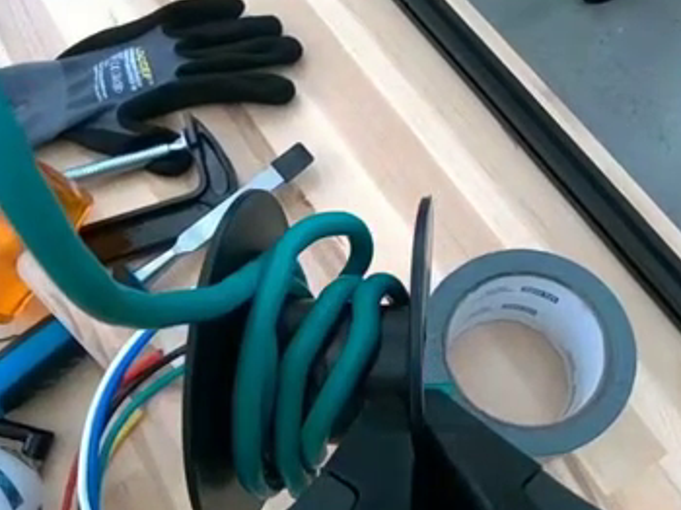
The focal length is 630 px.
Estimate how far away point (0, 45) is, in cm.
50.8
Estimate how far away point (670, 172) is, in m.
1.306
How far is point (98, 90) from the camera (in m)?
0.455
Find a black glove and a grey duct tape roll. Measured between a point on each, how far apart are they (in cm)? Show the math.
Black glove: at (183, 59), depth ≈ 45.9 cm
Grey duct tape roll: at (530, 289), depth ≈ 33.8 cm
Gap across the image ≈ 27.8 cm
Depth gap = 45.9 − 33.8 = 12.1 cm
Total distance = √(gap across the image² + depth gap²) = √(27.8² + 12.1²) = 30.3 cm
